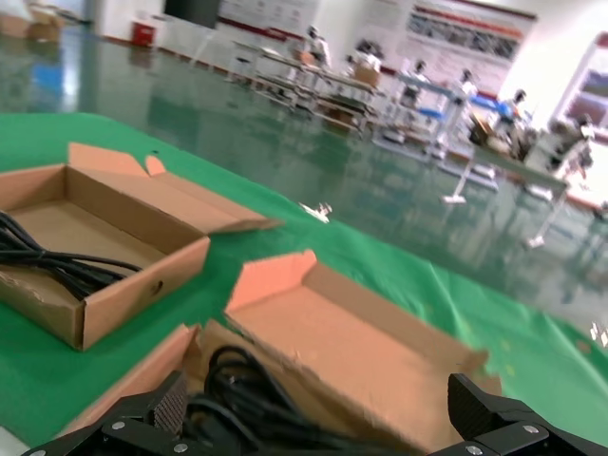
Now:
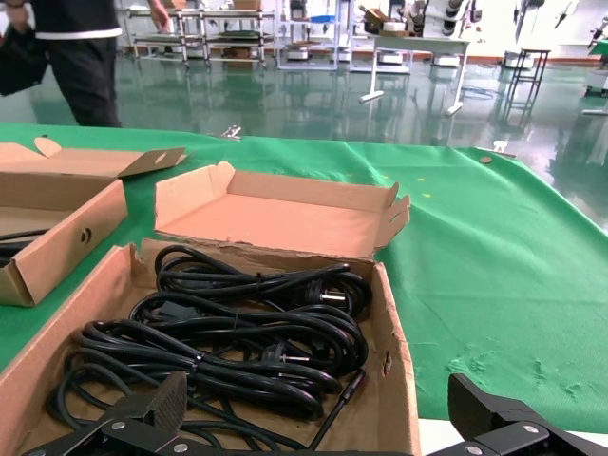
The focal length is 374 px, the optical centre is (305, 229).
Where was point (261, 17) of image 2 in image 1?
[373, 93]
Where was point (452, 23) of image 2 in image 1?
[559, 161]
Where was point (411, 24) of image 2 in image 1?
[517, 148]
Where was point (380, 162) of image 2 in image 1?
[464, 305]
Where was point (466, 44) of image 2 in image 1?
[568, 186]
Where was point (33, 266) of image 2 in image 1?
[98, 312]
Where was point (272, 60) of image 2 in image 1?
[369, 132]
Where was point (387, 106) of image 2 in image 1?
[462, 212]
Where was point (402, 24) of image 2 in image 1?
[506, 144]
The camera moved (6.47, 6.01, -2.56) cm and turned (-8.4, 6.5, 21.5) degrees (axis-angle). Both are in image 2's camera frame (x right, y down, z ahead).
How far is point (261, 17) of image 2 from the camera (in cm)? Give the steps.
Same point in image 1: (373, 93)
Lens distortion: small
With the camera's turn undone = (373, 93) rotated by (8.4, -6.5, -21.5) degrees = (266, 20)
Parallax in x = 266 - 261 = 5 px, too small to triangulate
Estimated depth: about 403.1 cm
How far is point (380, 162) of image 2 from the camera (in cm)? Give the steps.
Same point in image 1: (464, 305)
Lens distortion: small
With the camera's turn undone = (464, 305) rotated by (8.4, -6.5, -21.5) degrees = (422, 196)
Parallax in x = 422 - 380 = 42 px
Pixels from centre = 422 - 305 = 117 px
Depth = (focal length * move right - pixels from centre * move ahead) / parallax = (374 * 6.47 - 117 * (-2.56)) / 42 = (2419.78 - (-299.52)) / 42 = 2719.3 / 42 = 64.7 cm
